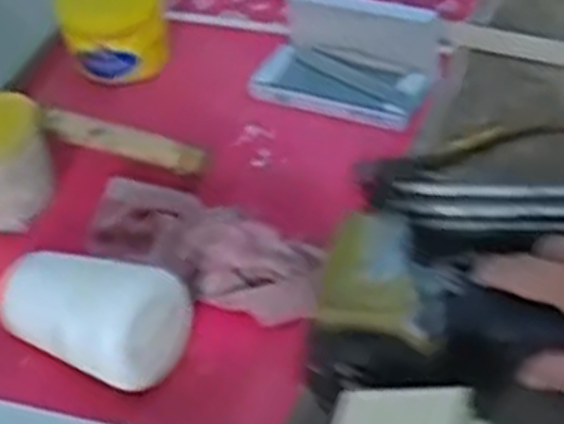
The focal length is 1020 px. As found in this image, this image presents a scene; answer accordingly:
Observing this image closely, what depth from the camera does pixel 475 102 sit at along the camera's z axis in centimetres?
73.8

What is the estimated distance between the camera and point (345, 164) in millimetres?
722

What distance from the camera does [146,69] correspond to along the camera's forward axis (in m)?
0.792

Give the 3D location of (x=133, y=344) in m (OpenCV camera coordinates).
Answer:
(-0.077, 0.069, 0.543)

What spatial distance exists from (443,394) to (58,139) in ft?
1.182

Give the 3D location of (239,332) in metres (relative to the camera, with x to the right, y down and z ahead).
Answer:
(-0.024, 0.069, 0.591)

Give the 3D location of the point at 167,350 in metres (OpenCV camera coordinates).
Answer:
(-0.060, 0.073, 0.550)

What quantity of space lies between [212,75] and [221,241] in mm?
245

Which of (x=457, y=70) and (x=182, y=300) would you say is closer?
(x=182, y=300)

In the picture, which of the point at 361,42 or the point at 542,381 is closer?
the point at 542,381

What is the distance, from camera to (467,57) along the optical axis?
77.2 centimetres

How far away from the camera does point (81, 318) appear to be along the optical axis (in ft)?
1.816

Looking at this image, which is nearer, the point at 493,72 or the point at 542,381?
the point at 542,381

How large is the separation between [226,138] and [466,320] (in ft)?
1.014

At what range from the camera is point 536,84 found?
0.731m

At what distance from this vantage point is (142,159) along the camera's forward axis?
0.692 m

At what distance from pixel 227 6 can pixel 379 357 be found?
0.448 meters

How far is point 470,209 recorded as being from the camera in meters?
0.596

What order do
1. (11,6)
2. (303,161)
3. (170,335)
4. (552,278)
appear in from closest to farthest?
(552,278) → (170,335) → (303,161) → (11,6)

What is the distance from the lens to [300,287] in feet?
1.938

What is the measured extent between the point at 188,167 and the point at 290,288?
0.451ft

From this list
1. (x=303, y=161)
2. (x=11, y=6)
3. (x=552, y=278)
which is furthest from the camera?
(x=11, y=6)

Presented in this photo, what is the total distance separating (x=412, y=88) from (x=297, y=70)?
3.53 inches
